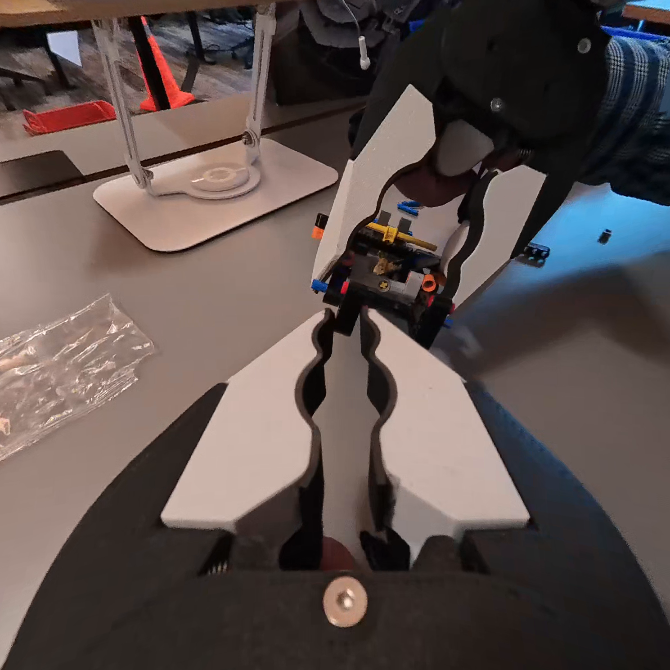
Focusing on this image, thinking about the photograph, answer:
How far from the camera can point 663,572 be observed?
0.514 ft

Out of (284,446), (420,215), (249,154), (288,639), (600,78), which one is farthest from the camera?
(249,154)

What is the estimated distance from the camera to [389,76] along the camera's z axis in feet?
0.545

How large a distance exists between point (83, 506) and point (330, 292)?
0.162 metres

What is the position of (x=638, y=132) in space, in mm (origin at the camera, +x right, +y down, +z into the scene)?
(196, -129, 232)

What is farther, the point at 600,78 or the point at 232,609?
the point at 600,78

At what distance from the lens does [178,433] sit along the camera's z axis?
0.081 meters

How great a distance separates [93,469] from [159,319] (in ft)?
0.371

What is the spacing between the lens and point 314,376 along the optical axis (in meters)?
0.101

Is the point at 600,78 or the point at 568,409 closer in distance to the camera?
the point at 600,78

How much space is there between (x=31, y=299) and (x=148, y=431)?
0.168 m

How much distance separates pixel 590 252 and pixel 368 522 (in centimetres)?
31.3

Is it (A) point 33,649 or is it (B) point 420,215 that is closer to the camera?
(A) point 33,649

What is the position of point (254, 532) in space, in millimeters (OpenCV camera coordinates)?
(-14, 35, 63)

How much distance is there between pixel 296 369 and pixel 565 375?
212 millimetres

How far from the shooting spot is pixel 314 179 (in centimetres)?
41.5

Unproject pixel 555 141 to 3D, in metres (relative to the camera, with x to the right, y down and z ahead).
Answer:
(0.103, -0.089, 0.169)

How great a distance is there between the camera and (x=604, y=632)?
0.152ft

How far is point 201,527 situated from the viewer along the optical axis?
6.2cm

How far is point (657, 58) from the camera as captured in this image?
21.5 cm

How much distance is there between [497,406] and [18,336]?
1.014ft

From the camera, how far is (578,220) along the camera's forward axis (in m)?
0.363

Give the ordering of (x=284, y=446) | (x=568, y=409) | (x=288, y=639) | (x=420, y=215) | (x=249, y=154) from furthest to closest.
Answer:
(x=249, y=154) > (x=420, y=215) > (x=568, y=409) > (x=284, y=446) > (x=288, y=639)
